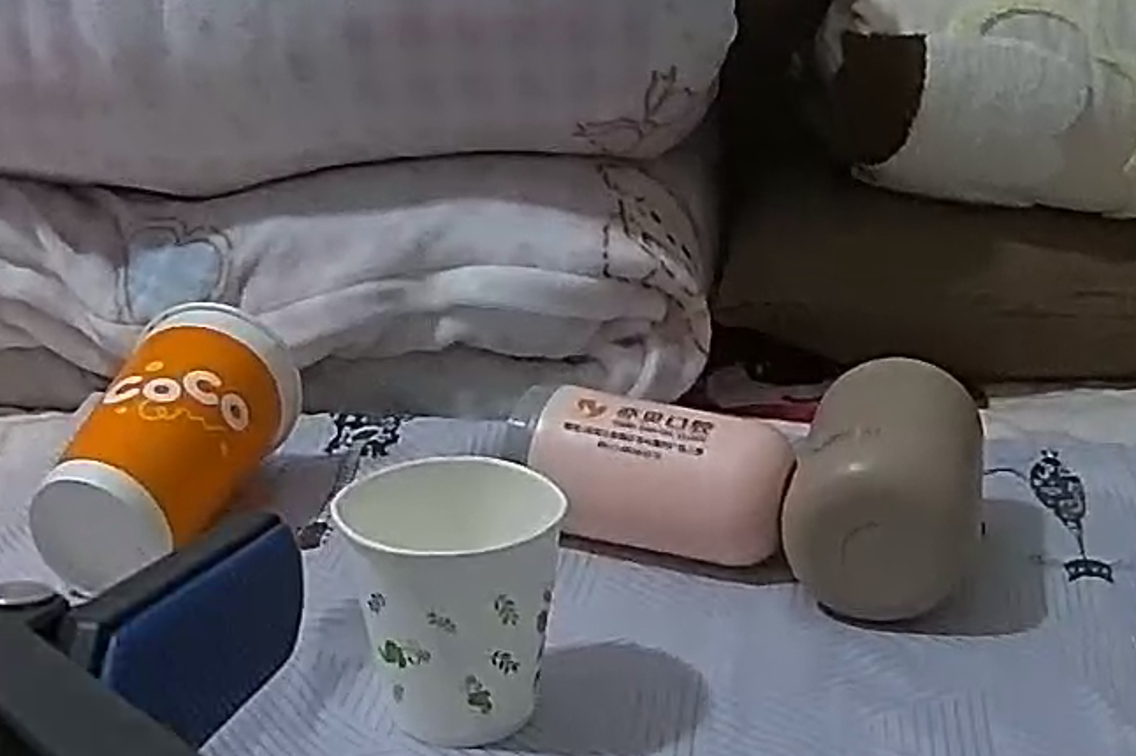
the small white paper cup @ column 470, row 508 tip-to-tip length	9.6 cm
sensor-to-orange cup @ column 196, row 405 distance	50.3 cm
the small white paper cup @ column 470, row 508 depth (from camera)	42.2 cm
